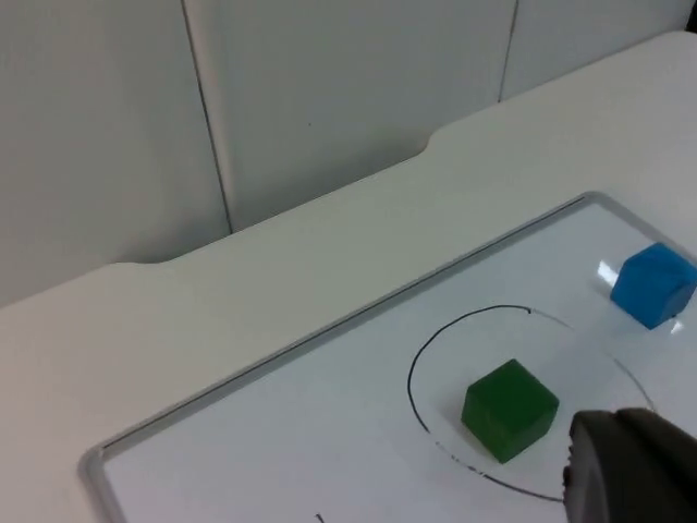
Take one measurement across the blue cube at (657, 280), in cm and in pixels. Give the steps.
Real size ~ 6.7 cm
Opposite edges: (632, 315), (678, 254)
Apparent size = sqrt((678 - 632)**2 + (315 - 254)**2) = 76 px
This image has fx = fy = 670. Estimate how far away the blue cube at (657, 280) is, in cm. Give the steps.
Depth = focal length * real size / apparent size = 670 * 6.7 / 76 = 59.1 cm
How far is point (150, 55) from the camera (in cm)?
58.0
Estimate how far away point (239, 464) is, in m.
0.525
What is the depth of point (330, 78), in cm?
71.1
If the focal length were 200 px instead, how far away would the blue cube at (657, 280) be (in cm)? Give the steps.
Depth = focal length * real size / apparent size = 200 * 6.7 / 76 = 17.6 cm
